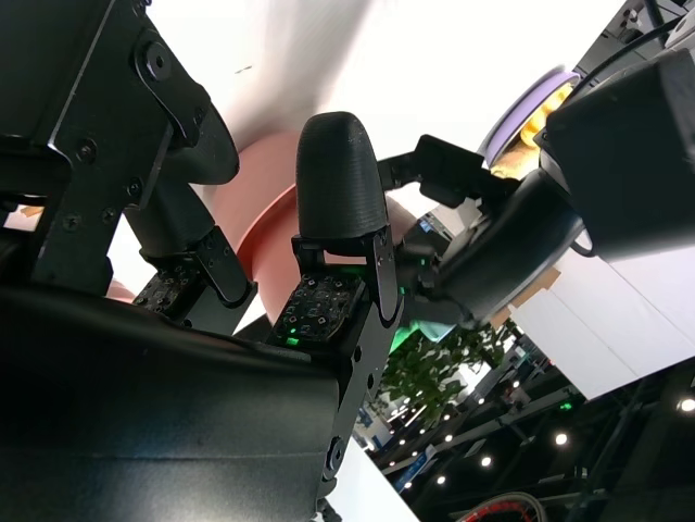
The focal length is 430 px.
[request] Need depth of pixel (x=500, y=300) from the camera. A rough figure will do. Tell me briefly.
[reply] Approximately 238 mm.
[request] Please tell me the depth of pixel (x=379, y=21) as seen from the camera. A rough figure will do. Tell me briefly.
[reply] Its depth is about 297 mm.
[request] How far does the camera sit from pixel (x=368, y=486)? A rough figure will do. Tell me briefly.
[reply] Around 3919 mm.
